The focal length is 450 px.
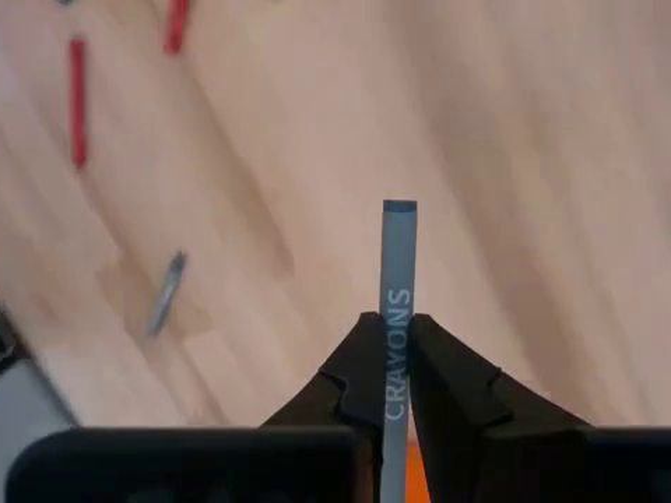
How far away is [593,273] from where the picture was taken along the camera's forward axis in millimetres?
222

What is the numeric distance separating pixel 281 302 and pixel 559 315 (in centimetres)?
17.4

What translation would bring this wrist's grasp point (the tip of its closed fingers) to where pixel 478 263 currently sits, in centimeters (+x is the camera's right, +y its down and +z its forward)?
(6.3, -1.3, 13.6)

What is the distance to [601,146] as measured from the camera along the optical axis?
0.20m

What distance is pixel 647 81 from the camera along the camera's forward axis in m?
0.18

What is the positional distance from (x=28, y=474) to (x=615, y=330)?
0.26 meters

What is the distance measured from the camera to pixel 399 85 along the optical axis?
0.749 feet

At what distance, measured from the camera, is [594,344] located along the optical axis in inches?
9.21

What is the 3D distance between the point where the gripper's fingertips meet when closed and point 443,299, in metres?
0.16

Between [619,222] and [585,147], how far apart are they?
0.132 ft

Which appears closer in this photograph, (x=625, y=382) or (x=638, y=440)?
(x=638, y=440)

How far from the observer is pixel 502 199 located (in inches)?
8.94

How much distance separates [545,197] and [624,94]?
0.06 m

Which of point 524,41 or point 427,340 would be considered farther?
point 524,41

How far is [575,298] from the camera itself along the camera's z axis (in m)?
0.23

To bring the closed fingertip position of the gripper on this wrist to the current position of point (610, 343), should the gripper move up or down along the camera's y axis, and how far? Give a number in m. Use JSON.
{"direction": "down", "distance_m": 0.029}

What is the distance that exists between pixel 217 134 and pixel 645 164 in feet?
0.76

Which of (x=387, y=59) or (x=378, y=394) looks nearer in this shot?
(x=378, y=394)

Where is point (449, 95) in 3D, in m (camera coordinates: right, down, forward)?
(0.056, -0.077, 0.220)

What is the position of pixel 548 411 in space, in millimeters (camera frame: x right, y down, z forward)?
(30, 22, 61)

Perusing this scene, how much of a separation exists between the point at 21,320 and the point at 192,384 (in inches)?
8.08

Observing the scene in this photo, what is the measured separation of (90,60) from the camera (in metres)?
0.30

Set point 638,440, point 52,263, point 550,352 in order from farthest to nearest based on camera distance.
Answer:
point 52,263, point 550,352, point 638,440

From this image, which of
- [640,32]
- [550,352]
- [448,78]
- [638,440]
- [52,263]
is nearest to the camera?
[638,440]

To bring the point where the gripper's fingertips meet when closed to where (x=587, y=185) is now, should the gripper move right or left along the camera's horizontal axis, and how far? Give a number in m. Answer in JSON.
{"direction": "right", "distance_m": 0.104}

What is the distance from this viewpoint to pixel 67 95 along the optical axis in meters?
0.32

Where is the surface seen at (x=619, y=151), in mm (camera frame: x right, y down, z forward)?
(129, -45, 198)
